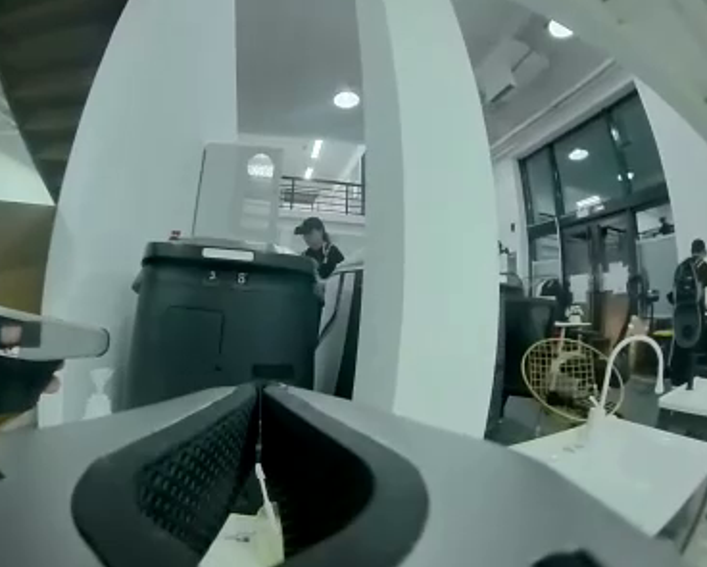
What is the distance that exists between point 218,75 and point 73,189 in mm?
1817

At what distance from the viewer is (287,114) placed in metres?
5.32

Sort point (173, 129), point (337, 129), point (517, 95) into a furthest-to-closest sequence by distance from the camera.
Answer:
1. point (337, 129)
2. point (517, 95)
3. point (173, 129)

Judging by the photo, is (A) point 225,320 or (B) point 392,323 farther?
(A) point 225,320

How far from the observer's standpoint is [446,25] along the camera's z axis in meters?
0.59

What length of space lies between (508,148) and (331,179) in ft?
13.96

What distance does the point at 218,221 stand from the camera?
1.65 metres

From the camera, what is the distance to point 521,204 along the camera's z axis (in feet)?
21.46

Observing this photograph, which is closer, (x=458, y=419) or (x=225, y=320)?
(x=458, y=419)

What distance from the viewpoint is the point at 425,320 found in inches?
20.82

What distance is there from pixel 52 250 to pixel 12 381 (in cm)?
66.5

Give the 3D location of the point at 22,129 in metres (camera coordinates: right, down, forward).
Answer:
(-2.364, -1.068, 1.007)

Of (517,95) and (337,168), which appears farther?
(337,168)

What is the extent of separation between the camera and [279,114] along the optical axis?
5293mm

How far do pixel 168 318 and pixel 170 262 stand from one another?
0.15 m

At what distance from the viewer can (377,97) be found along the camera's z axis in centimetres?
64.9

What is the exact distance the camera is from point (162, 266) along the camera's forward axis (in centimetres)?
65.6

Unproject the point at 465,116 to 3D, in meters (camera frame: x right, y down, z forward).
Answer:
(0.263, -0.347, 0.577)

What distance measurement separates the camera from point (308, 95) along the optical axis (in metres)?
4.90

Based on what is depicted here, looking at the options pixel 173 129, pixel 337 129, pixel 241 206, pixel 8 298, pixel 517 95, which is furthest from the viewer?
pixel 337 129

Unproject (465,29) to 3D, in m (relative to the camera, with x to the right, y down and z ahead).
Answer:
(2.210, -4.065, 3.862)

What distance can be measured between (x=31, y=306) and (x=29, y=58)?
1.81 m

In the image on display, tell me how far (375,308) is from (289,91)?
223.64 inches
